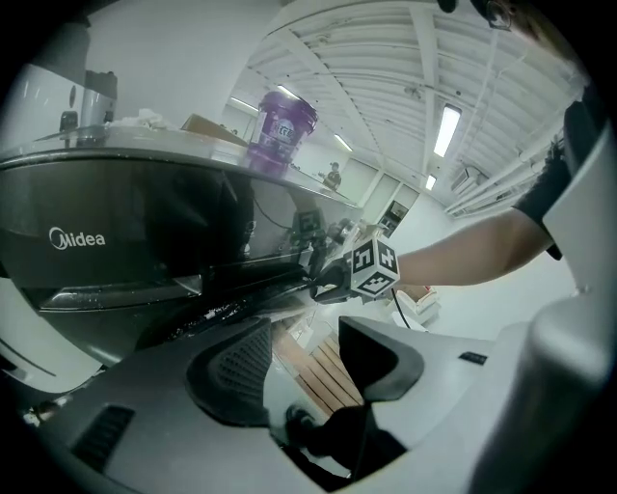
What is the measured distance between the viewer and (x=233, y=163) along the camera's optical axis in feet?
0.31

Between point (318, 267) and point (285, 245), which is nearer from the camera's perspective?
point (285, 245)

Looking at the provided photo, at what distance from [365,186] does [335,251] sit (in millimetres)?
5589

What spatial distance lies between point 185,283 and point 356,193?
5.86 metres

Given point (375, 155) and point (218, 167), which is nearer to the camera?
point (218, 167)

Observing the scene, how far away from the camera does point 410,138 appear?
2.09m

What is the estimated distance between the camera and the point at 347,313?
1.65 metres

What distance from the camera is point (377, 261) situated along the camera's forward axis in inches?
8.24

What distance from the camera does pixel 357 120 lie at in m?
2.59

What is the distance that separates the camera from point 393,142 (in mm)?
2617

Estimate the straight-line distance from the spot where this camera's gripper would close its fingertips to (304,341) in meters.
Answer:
1.19

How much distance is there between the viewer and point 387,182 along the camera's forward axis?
14.950 ft

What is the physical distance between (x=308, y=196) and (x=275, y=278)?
0.13 m

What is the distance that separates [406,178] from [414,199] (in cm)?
72.1

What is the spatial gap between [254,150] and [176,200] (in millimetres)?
338

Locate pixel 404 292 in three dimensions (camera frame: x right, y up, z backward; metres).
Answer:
(1.594, -0.706, -1.999)

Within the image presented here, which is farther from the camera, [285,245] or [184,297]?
[285,245]

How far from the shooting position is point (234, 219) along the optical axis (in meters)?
0.12

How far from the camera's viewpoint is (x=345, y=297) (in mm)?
283

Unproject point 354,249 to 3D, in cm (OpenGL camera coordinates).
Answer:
(9.9, -0.2, -27.9)

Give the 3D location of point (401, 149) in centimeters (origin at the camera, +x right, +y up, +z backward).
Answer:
(230.1, 236.0, -266.7)

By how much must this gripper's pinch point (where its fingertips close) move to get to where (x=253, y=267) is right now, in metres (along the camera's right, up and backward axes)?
(-0.069, 0.030, -0.058)

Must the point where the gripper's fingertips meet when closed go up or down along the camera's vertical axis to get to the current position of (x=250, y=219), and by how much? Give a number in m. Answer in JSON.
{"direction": "up", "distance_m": 0.080}

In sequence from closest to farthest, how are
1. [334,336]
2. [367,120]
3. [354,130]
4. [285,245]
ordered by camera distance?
[285,245] < [334,336] < [367,120] < [354,130]

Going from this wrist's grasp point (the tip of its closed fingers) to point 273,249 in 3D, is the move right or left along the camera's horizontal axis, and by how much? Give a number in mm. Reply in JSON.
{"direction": "left", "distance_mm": 46}

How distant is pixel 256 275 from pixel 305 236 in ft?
0.28

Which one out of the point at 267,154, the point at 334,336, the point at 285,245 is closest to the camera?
the point at 285,245
